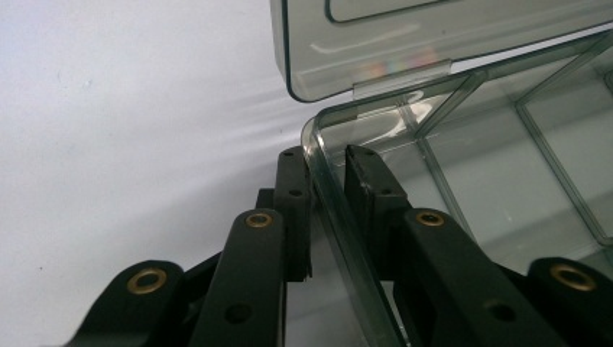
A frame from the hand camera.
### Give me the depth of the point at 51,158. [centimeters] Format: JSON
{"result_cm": 11}

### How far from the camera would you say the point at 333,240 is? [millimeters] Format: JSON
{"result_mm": 104}

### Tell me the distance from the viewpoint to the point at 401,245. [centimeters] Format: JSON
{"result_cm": 7}

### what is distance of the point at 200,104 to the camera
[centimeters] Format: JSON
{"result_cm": 12}

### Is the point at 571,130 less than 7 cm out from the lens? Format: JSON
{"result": false}

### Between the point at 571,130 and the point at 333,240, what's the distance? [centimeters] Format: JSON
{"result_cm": 11}

